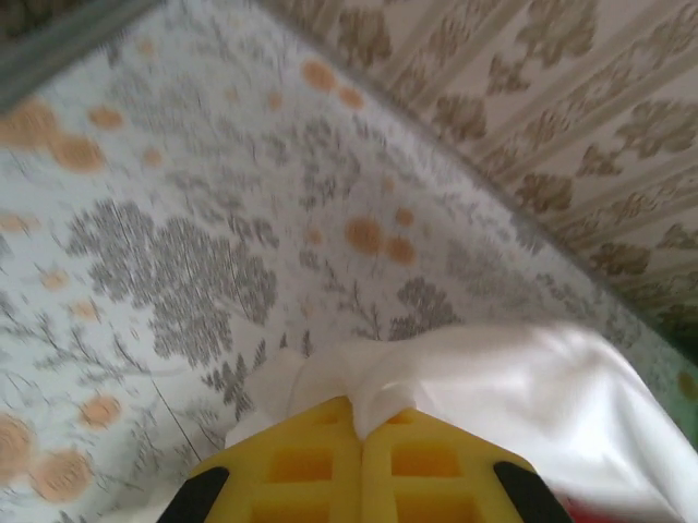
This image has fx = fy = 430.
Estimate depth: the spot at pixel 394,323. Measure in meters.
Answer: 0.390 meters.
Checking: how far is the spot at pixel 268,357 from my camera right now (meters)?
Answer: 0.330 meters.
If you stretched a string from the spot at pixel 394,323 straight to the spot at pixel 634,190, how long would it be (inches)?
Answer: 12.4 inches.
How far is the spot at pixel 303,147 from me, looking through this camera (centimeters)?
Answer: 40.8 centimeters.
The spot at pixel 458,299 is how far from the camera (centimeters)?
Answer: 43.4 centimeters.
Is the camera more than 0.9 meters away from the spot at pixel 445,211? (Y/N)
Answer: N.
